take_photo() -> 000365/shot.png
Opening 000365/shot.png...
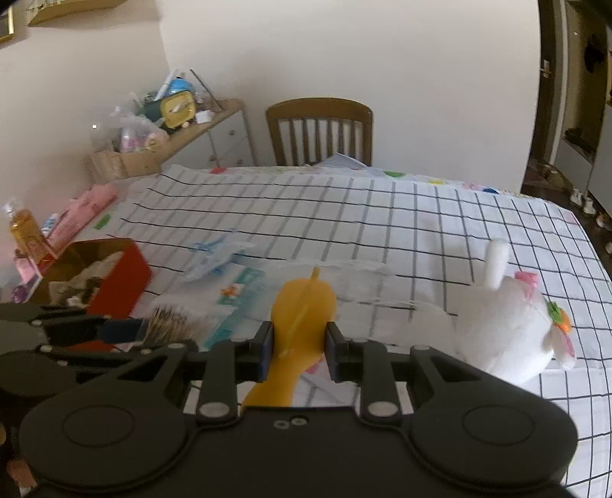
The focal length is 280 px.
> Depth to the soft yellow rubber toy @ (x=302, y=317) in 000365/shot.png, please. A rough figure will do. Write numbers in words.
Thirteen centimetres
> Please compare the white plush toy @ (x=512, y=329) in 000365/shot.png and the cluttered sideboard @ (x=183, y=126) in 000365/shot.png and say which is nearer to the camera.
The white plush toy
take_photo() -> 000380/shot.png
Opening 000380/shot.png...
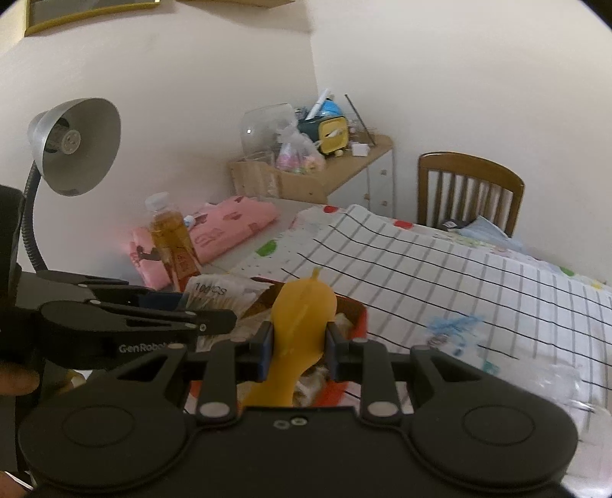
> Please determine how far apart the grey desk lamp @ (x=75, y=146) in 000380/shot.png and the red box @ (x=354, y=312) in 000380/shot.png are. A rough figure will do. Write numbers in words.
Forty-four centimetres
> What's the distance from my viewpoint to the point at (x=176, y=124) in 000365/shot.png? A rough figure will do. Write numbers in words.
Ninety-one centimetres
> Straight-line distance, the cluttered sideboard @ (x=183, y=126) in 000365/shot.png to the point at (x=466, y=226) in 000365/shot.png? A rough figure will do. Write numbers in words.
One hundred centimetres
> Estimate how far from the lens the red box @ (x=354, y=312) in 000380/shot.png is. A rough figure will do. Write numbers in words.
Thirty-four centimetres
